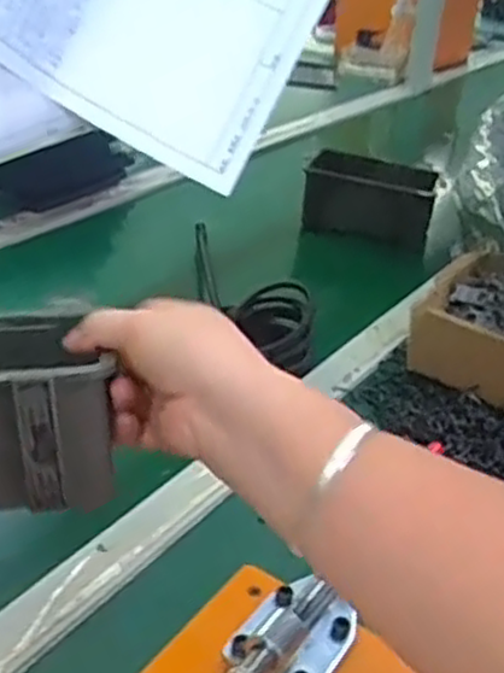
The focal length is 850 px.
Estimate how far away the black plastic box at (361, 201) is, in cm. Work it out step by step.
Edge pixels: (304, 187), (432, 212)
True span ≈ 16.9 cm
Apparent span = √((432 − 304)² + (212 − 187)²) = 130 px
Depth = focal length × true span ÷ apparent span = 850 × 16.9 ÷ 130 = 110.5 cm
